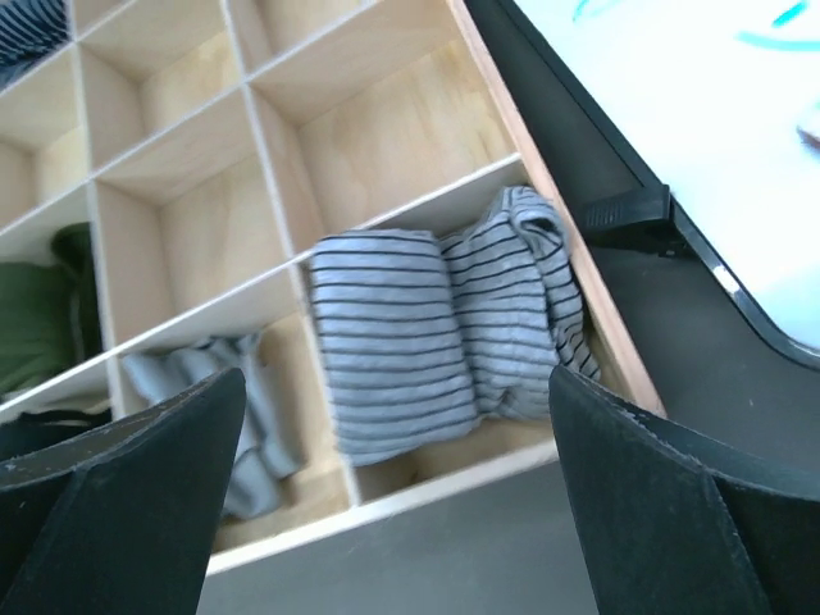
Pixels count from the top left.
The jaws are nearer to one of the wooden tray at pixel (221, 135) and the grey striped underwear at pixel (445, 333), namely the grey striped underwear.
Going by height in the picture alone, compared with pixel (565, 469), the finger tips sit higher.
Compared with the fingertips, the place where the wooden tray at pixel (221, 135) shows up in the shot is higher.
